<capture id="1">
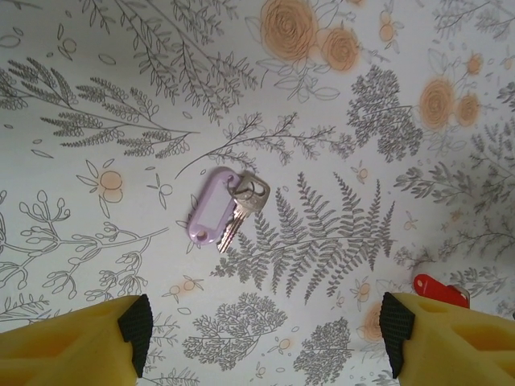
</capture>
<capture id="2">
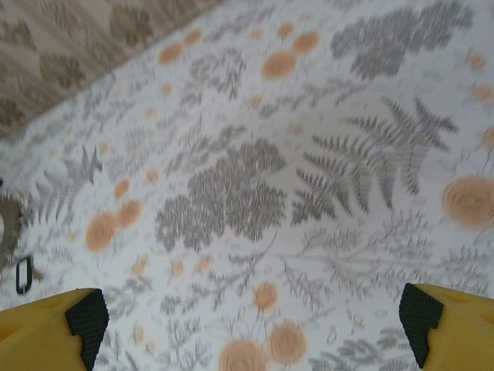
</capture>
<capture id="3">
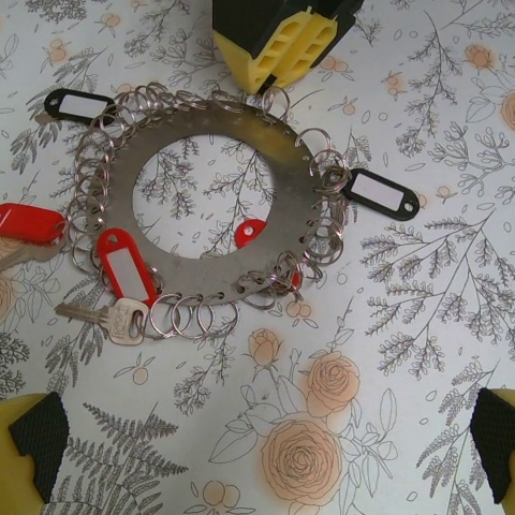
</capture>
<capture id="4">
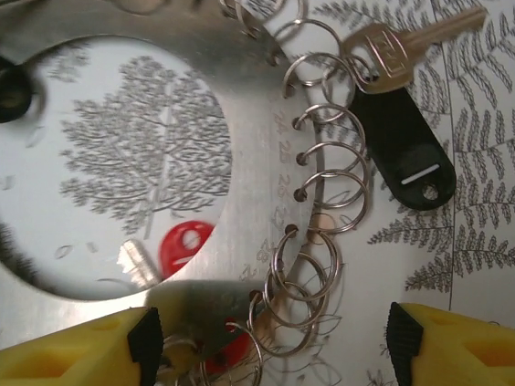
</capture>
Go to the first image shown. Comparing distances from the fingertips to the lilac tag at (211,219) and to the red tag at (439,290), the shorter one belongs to the lilac tag.
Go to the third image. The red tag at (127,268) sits 6.2 inches from the gripper's fingertips.
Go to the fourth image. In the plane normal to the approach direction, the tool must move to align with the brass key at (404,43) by 1.8 inches to the right and 2.6 inches up.
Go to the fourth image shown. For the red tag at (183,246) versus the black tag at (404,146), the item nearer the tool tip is the red tag.
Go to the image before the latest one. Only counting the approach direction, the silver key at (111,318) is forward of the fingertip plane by 4.7 inches.
